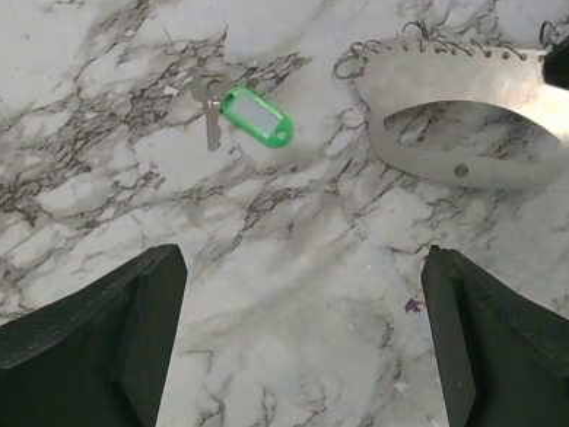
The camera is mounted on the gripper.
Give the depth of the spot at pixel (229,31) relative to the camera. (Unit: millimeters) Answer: approx. 370 mm
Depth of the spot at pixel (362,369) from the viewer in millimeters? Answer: approx. 323 mm
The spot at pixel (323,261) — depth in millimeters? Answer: approx. 337 mm
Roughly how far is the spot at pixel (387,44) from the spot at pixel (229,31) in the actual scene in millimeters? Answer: approx. 103 mm
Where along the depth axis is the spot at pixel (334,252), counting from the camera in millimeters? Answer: approx. 339 mm
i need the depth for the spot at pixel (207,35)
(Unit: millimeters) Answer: approx. 368 mm
